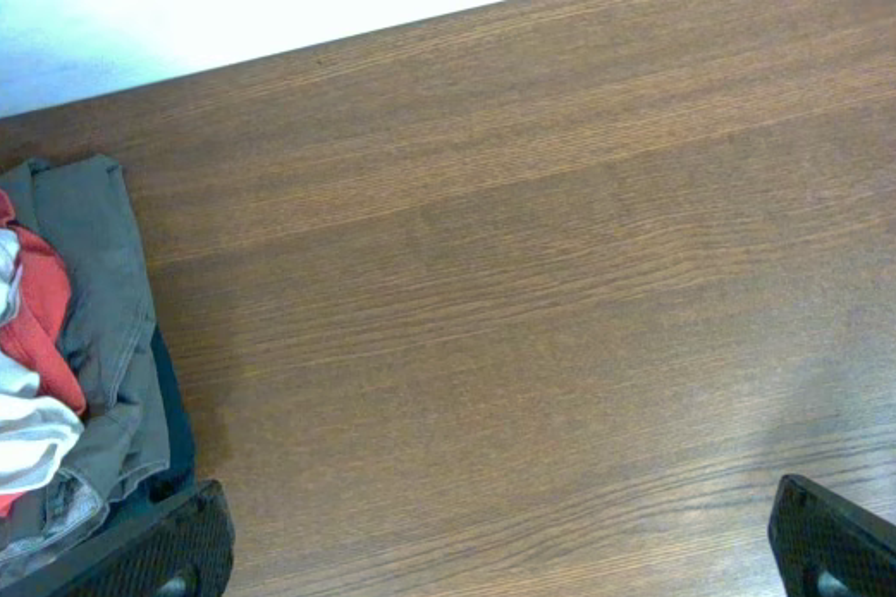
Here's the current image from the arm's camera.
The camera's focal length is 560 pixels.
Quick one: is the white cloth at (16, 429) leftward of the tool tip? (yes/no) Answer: yes
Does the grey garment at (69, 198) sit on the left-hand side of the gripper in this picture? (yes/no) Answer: yes
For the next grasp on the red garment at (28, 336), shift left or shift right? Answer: Easy: left.
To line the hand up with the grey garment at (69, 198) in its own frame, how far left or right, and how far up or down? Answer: It's 30.8 cm to the left and 2.8 cm down.
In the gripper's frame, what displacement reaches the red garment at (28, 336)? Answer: Measured from the fingertips in the gripper's own frame, the red garment at (28, 336) lies 28.2 cm to the left, 8.5 cm down and 21.5 cm forward.
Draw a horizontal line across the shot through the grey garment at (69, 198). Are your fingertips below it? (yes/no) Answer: Yes.
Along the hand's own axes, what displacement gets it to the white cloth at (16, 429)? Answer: In the end effector's own frame, reaching the white cloth at (16, 429) takes a move of 27.2 cm to the left, 12.3 cm down and 17.6 cm forward.
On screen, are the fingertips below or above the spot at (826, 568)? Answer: In the image, the fingertips are above the spot at (826, 568).
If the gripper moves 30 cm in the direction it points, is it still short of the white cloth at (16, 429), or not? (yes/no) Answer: no
